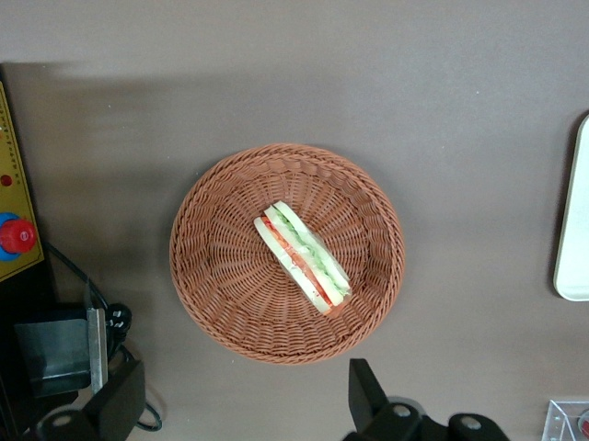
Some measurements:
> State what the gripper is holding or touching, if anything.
Nothing
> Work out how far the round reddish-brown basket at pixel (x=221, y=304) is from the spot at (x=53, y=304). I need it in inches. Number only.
9.6
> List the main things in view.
In view are a sandwich in a wicker basket, a yellow panel with a red button, black cables, part of a white tray, part of a clear box, and dark gripper parts on a grey surface.
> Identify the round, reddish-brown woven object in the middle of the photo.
It is a shallow wicker basket.
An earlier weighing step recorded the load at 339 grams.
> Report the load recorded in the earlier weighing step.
339 grams
